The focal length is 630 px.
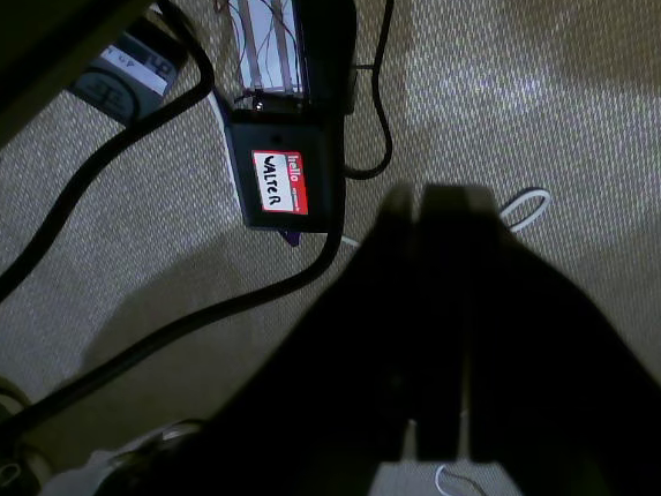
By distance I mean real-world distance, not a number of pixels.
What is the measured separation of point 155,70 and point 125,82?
1.43 inches

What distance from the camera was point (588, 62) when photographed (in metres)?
0.639

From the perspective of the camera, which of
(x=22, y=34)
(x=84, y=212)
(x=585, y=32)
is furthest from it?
(x=84, y=212)

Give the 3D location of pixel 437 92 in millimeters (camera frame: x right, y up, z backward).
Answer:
(118, 167, -685)

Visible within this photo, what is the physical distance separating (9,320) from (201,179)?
1.326 ft

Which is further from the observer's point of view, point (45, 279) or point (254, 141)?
point (45, 279)

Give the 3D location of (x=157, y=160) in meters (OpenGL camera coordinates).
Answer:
(-0.193, 0.099, -0.795)

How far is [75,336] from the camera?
1.008m

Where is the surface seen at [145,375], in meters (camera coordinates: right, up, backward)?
(-0.281, -0.203, -1.055)

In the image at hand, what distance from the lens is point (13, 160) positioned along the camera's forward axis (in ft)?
2.692

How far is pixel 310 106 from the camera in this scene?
639mm

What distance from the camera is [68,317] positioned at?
0.984 meters

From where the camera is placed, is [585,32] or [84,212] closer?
[585,32]

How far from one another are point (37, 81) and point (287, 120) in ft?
1.325

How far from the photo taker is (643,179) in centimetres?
71.3

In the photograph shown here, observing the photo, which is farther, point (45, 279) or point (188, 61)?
point (45, 279)

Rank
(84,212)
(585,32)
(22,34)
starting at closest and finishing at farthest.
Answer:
(22,34), (585,32), (84,212)

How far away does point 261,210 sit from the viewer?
69.8 cm

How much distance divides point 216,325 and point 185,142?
11.83 inches

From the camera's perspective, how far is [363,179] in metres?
0.769

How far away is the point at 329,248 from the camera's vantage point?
2.735 ft

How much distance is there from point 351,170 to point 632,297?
43.0 cm

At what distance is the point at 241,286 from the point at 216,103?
28.4 cm
